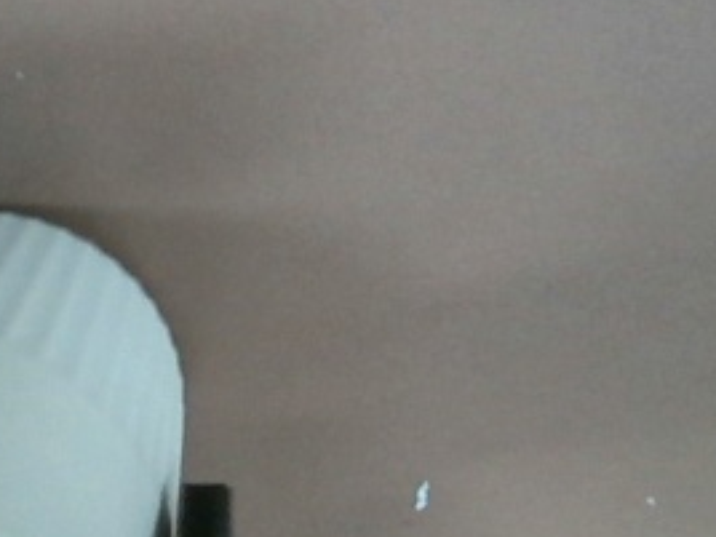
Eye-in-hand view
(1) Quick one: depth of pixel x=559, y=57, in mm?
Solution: 188 mm
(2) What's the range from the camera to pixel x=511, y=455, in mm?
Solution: 217 mm
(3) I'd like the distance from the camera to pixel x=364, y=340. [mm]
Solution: 205 mm
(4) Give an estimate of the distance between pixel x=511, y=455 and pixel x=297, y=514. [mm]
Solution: 45 mm
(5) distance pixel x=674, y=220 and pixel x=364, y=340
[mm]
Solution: 62 mm
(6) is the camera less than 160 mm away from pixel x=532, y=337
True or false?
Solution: false
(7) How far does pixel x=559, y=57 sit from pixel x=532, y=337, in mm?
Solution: 55 mm
